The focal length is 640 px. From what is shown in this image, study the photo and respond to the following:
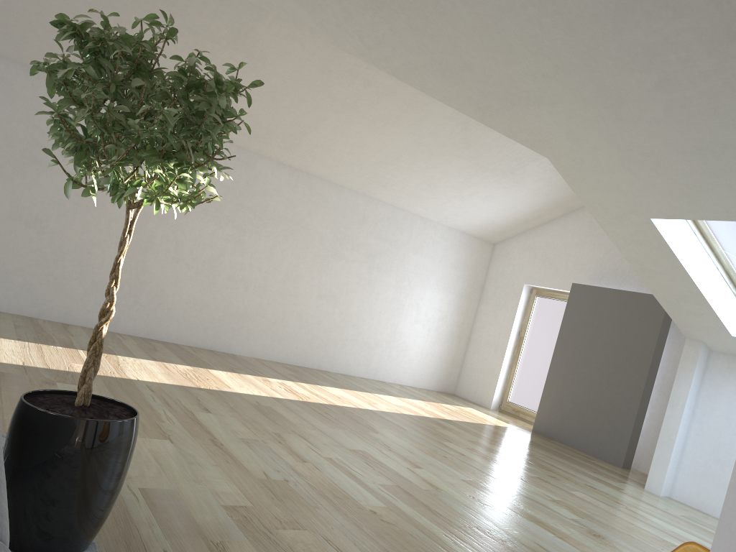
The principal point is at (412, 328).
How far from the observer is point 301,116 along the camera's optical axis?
7.86 metres

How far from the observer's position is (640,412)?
26.5 feet

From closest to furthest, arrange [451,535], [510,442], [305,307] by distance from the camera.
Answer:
[451,535] < [510,442] < [305,307]

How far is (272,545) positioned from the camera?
298cm

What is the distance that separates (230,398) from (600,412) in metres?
4.92

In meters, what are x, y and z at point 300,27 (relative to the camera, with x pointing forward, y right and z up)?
(5.78, -1.01, 2.73)

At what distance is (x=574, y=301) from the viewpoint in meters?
9.21

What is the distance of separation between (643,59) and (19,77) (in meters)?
6.72

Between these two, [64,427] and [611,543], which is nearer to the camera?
[64,427]

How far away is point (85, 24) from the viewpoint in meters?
2.05

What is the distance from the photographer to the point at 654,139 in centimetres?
443

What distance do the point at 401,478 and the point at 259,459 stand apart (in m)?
1.09

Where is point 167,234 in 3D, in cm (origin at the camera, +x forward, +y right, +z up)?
(825, -317, 122)

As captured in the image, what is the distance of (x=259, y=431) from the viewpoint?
502cm

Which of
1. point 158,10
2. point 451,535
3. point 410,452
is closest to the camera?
point 451,535

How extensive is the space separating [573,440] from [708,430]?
7.39 feet

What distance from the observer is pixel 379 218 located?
9949 millimetres

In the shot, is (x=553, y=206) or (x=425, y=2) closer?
(x=425, y=2)

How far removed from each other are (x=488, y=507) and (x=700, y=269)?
304cm

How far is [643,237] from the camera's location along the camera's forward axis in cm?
563

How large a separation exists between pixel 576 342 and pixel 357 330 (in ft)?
11.0

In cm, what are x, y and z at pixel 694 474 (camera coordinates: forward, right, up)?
(676, 299, -154)
